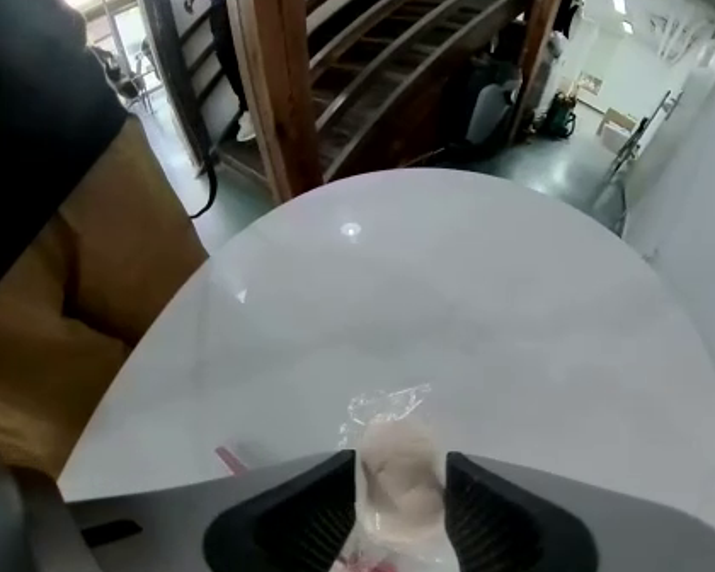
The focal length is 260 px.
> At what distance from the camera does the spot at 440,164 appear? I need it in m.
1.674 m
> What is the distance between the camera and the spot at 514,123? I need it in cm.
181.6 cm
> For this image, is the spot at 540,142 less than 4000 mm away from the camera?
Yes
